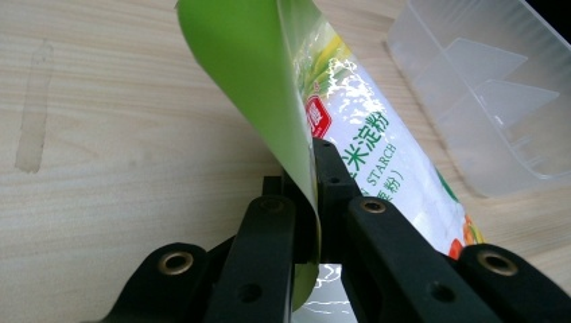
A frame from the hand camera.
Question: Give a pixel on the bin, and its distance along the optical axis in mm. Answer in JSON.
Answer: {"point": [500, 101], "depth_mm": 310}

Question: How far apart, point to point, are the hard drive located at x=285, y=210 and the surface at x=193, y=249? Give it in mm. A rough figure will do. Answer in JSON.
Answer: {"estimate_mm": null}

